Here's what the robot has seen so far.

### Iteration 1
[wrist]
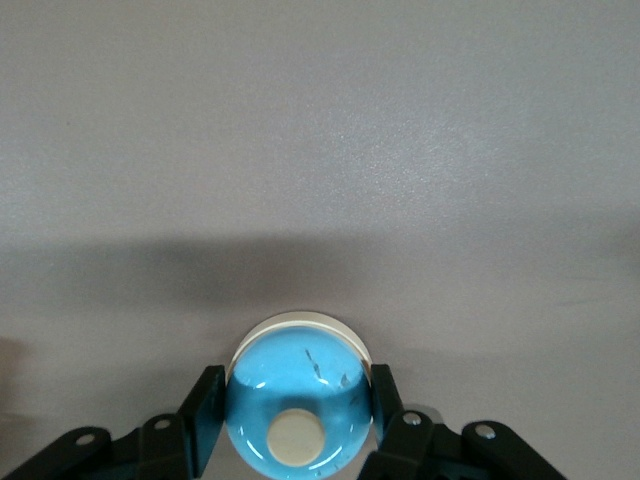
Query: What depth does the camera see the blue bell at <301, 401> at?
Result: ~0.126 meters.
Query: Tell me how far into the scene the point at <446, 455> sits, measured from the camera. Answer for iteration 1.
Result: ~0.104 meters.

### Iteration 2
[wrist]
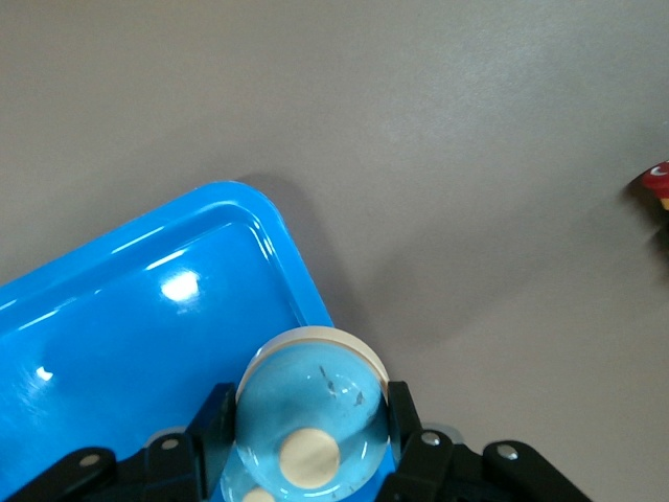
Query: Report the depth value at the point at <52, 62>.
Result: ~0.259 meters.
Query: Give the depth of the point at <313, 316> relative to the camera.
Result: ~0.236 meters.

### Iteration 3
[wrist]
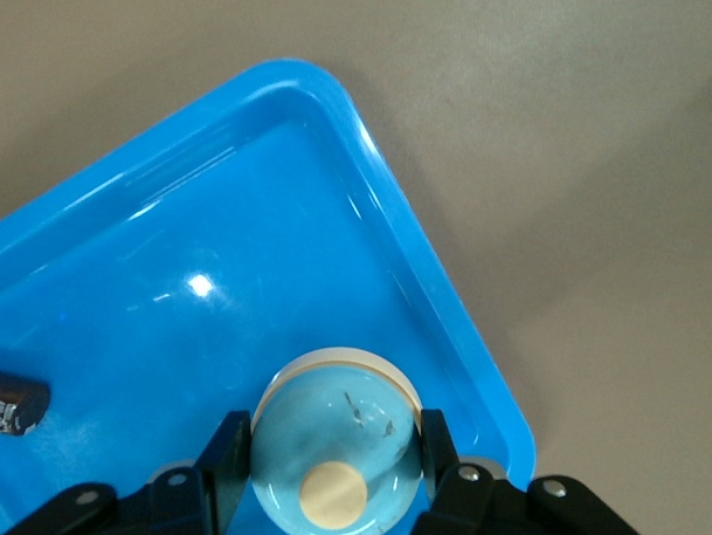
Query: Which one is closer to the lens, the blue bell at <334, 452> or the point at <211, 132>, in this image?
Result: The blue bell at <334, 452>.
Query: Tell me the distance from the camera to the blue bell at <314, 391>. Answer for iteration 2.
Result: ~0.130 meters.
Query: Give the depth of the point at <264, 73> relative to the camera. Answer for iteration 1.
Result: ~0.158 meters.
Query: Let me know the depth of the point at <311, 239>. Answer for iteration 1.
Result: ~0.163 meters.
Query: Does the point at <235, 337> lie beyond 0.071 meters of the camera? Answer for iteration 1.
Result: Yes.
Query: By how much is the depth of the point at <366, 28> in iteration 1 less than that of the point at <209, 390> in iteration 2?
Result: 0.118 meters.
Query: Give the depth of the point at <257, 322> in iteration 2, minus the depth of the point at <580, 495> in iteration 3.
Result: 0.169 meters.
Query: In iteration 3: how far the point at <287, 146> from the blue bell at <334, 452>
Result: ~0.172 meters.
